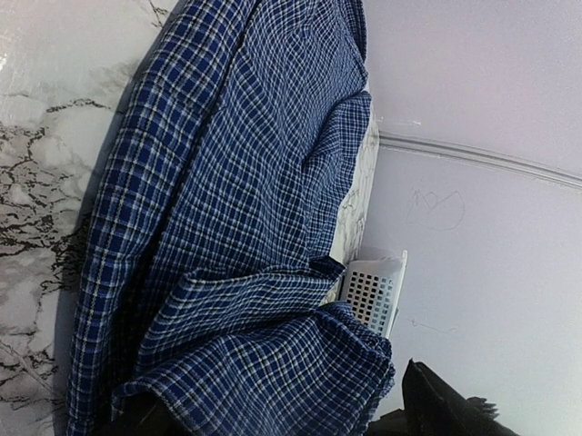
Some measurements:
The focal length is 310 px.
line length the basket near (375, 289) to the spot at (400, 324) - 28.0 cm
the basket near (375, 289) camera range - 51.1 cm
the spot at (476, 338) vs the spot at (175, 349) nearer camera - the spot at (175, 349)
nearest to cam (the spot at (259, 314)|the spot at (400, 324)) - the spot at (259, 314)
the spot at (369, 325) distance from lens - 50.8 cm
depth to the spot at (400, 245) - 74.1 cm
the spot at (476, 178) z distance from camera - 70.0 cm
